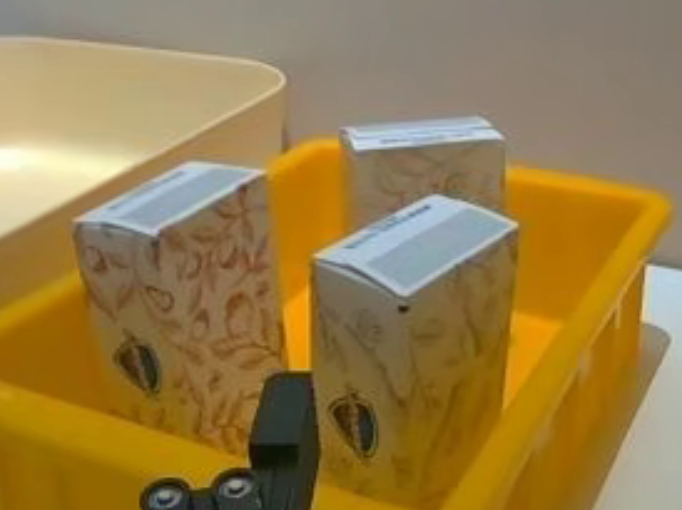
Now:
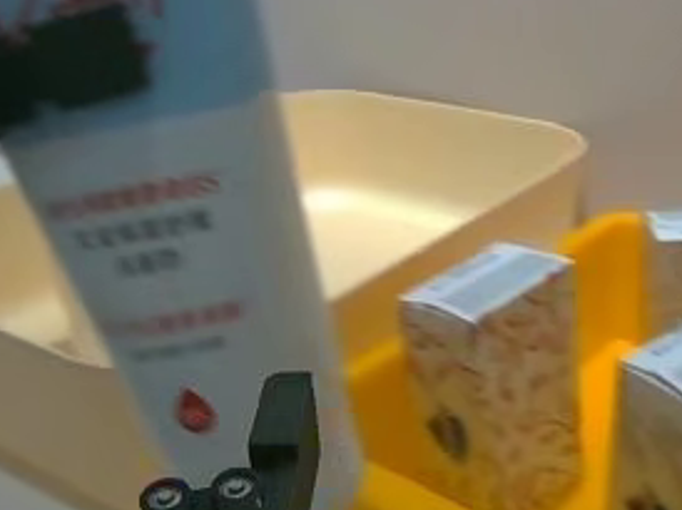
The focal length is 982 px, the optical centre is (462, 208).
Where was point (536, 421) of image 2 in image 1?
[236, 344]
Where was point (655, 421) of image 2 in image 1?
[353, 316]
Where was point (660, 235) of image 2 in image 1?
[358, 146]
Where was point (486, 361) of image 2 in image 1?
[173, 279]
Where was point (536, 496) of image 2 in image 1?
[241, 424]
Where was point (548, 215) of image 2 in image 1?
[249, 149]
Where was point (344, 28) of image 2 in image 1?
out of view
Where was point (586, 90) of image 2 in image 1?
[283, 23]
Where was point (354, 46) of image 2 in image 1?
out of view
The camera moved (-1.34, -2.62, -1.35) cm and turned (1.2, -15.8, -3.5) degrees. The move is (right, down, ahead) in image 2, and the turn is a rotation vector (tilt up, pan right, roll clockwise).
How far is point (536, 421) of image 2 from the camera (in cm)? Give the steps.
In image 1: (236, 344)
Lens distortion: small
Corrected for the turn = (236, 344) rotated by (-1.2, 15.8, 3.5) degrees = (502, 356)
Shift in y = 356 - 421 = -65 px
Pixels from centre = 356 - 208 = 148 px
Depth = (focal length × move down - pixels from centre × move ahead) / shift = (982 × (-2.62) - 148 × (-1.35)) / (-65) = (-2572.84 - (-199.8)) / (-65) = -2373.04 / (-65) = 36.5 cm
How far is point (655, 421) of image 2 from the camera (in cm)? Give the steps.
In image 1: (353, 316)
Lens distortion: small
Corrected for the turn = (353, 316) rotated by (-1.2, 15.8, 3.5) degrees = (618, 339)
Shift in y = 339 - 421 = -82 px
Pixels from centre = 339 - 208 = 131 px
Depth = (focal length × move down - pixels from centre × move ahead) / shift = (982 × (-2.62) - 131 × (-1.35)) / (-82) = (-2572.84 - (-176.85)) / (-82) = -2395.99 / (-82) = 29.2 cm
